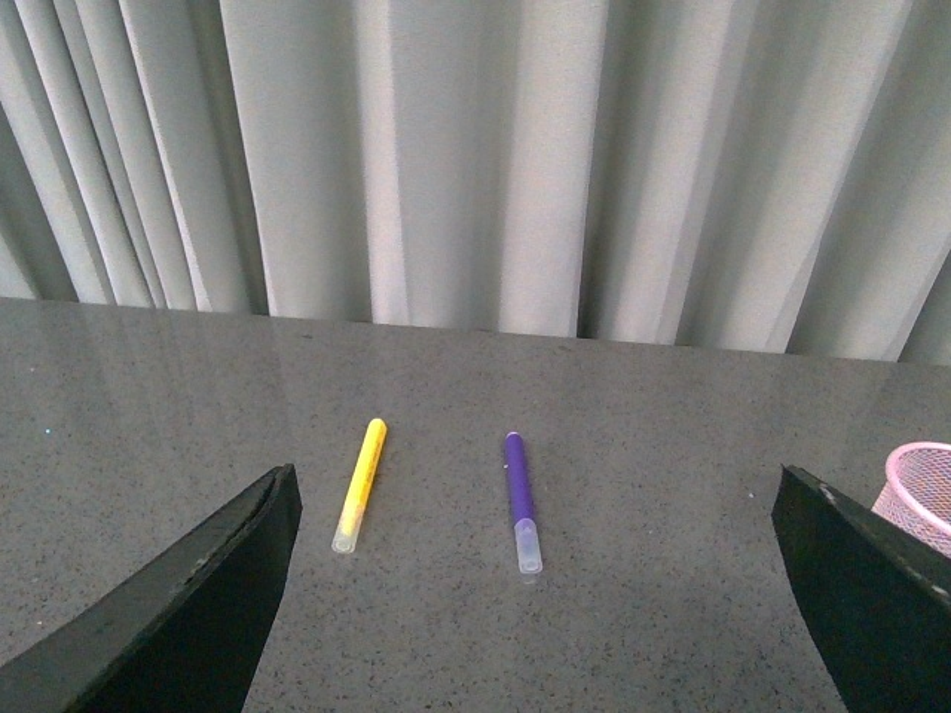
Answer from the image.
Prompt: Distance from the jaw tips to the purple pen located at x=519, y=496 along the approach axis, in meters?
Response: 0.252 m.

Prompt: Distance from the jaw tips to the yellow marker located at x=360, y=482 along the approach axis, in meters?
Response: 0.259 m.

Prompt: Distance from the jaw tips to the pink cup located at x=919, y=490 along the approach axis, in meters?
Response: 0.199 m.

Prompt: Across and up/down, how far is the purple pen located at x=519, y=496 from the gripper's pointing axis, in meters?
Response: Right 0.024 m, down 0.232 m.

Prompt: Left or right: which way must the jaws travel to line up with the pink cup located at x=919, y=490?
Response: Right.

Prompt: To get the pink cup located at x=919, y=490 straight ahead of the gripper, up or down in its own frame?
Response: Down.

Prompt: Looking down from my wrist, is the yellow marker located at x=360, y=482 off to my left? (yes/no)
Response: Yes.

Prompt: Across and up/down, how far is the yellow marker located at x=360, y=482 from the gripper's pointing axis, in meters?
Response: Left 0.093 m, down 0.224 m.

